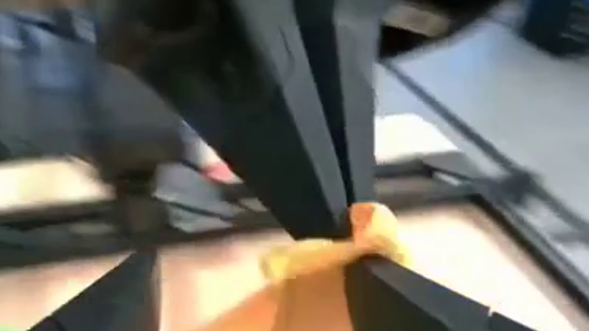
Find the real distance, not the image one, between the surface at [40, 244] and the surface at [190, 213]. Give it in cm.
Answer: 15.2 centimeters
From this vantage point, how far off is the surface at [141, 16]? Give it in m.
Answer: 0.121 meters
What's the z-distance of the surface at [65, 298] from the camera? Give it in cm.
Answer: 44.3 centimeters
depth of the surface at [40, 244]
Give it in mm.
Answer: 471 millimeters
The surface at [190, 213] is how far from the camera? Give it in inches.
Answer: 20.5 inches
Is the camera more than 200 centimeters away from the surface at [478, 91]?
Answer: Yes
